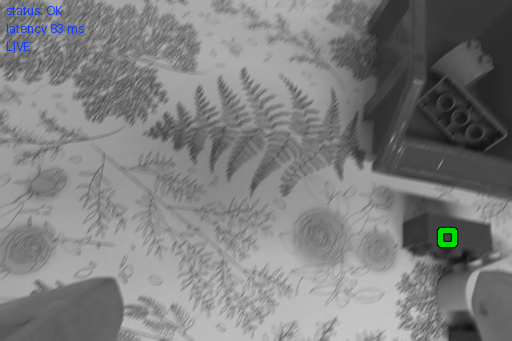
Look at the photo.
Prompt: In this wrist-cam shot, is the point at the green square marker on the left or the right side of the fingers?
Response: Right, no doubt.

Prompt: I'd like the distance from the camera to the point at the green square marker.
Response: Somewhere near 8.9 in.

